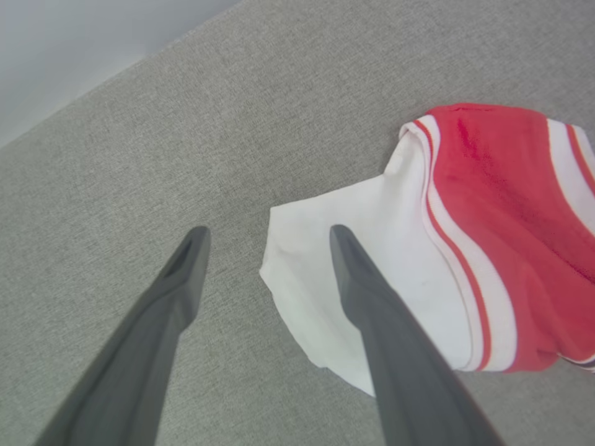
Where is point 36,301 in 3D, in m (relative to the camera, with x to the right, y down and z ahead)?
(-0.163, 0.049, 0.176)

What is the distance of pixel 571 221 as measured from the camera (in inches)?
6.18

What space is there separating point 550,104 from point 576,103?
0.017 metres

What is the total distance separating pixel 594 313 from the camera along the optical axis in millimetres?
152

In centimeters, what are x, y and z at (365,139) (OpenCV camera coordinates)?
(4.0, -5.0, 18.3)

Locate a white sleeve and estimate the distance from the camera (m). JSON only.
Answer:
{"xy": [320, 298], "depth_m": 0.169}

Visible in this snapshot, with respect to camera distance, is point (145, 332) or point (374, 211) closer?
point (145, 332)

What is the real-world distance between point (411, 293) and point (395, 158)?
76 millimetres

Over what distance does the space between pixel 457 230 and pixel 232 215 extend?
12.4 centimetres

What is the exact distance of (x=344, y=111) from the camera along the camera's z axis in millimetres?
186

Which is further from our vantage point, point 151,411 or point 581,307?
point 581,307

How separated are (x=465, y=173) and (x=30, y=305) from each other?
270mm

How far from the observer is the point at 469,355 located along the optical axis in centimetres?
15.4

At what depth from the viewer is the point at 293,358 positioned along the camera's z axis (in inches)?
6.76

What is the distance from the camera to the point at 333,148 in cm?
18.3

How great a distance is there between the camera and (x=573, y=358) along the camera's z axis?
0.507ft

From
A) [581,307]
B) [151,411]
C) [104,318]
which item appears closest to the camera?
[151,411]

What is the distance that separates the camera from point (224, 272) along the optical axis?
175 mm
